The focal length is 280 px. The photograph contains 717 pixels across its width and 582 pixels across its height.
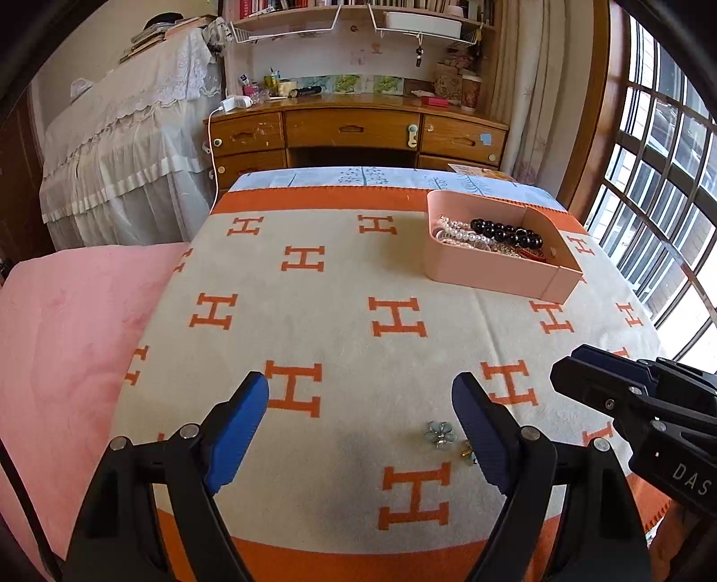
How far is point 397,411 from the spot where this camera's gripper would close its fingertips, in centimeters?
7.5

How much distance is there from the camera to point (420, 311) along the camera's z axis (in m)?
0.248

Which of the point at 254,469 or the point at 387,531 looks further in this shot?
the point at 254,469

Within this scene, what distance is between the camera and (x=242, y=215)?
362mm

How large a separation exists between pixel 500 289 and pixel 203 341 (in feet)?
0.976

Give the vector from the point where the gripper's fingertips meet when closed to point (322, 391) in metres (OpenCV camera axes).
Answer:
(-0.025, 0.030, 0.065)

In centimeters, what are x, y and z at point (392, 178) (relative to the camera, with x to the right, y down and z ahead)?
(6.3, -22.4, 45.4)

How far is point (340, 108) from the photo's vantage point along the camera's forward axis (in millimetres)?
797

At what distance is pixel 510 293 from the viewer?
10.38 inches

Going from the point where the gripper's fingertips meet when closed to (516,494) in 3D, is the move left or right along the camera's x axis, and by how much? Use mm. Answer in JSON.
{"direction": "right", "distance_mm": 40}

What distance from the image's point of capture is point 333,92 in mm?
1117

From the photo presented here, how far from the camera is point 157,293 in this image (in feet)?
1.422

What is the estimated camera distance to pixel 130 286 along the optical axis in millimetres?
449

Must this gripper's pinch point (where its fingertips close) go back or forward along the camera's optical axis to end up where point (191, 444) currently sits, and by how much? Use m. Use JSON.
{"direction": "back", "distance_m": 0.066}

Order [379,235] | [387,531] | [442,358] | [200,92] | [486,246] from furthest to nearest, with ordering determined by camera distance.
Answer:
1. [200,92]
2. [379,235]
3. [486,246]
4. [442,358]
5. [387,531]

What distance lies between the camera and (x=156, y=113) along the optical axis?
703mm

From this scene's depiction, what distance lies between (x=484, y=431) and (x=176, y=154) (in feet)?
4.148

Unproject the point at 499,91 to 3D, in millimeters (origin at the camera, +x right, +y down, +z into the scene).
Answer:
(585, -871, 758)

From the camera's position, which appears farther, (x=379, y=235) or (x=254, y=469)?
(x=379, y=235)

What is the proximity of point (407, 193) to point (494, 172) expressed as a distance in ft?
2.083

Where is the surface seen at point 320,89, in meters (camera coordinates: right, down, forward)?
(-0.187, -1.106, 1.095)

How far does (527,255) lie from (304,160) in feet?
3.253

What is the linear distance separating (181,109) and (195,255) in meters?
1.041

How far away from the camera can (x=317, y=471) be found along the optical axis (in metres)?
0.156

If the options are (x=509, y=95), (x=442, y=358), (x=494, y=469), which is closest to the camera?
(x=494, y=469)

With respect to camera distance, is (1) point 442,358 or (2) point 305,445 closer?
(2) point 305,445

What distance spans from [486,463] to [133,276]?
685mm
